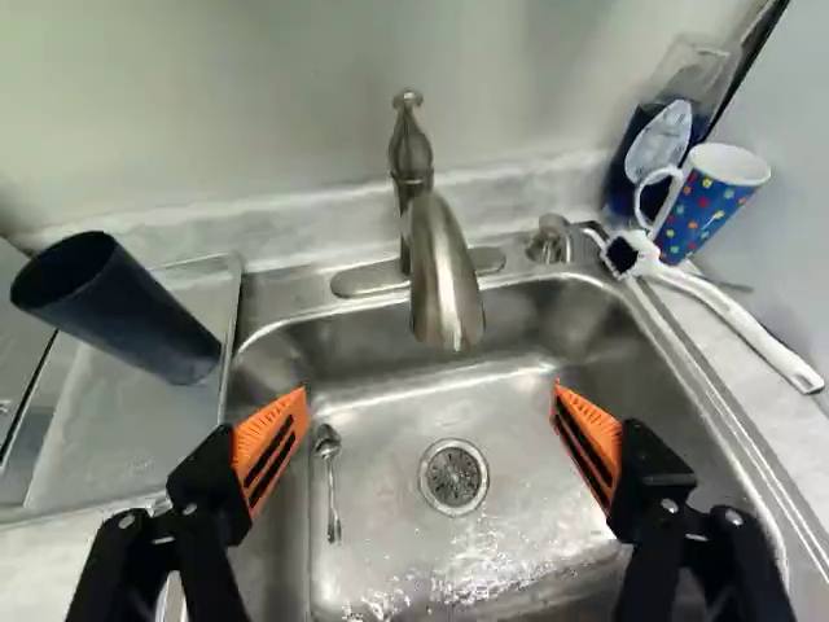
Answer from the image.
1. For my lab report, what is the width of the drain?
10.4 cm
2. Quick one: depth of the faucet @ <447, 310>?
19.4 cm
